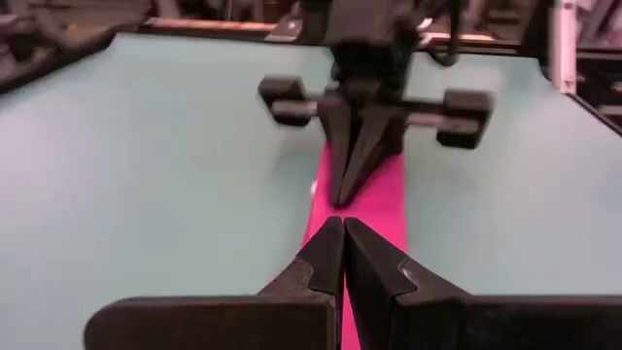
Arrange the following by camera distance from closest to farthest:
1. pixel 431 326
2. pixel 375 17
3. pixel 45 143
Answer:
pixel 431 326 → pixel 375 17 → pixel 45 143

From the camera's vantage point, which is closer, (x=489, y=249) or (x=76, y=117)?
(x=489, y=249)

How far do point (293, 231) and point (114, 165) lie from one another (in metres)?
0.198

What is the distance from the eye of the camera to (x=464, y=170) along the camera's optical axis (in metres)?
0.305

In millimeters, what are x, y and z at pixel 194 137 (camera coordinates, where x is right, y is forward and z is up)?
(-133, 351, 46)

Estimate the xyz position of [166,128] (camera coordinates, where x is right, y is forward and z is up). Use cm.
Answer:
(-17.0, 36.2, 5.8)

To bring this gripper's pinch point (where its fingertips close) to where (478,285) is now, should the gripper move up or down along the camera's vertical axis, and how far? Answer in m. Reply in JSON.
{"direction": "down", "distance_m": 0.052}

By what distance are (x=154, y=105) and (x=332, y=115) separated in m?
0.266

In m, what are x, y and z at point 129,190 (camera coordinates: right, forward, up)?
(-0.168, 0.285, -0.010)

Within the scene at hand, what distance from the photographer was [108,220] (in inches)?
10.12

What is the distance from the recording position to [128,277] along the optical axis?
215mm

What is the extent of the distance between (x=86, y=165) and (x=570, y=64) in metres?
0.568

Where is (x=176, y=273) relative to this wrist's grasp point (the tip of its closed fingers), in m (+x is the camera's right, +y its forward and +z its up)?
(-0.106, 0.109, -0.047)

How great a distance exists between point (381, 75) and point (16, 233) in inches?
12.40

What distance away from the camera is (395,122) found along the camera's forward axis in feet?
0.812

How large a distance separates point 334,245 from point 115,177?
0.291 meters

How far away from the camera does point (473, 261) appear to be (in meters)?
0.224

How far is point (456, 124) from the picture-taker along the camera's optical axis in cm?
24.4

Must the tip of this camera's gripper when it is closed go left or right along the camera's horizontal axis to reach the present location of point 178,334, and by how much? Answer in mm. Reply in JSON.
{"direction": "left", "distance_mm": 26}

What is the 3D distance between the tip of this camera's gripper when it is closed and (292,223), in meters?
0.153

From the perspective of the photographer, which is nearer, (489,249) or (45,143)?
(489,249)

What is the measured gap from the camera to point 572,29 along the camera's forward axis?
387mm

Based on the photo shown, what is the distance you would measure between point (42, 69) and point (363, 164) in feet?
1.625

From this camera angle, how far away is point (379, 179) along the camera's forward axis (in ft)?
0.821

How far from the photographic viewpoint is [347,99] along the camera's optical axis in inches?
10.25

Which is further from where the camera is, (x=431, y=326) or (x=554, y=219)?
(x=554, y=219)

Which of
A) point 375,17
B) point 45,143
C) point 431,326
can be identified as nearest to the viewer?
point 431,326
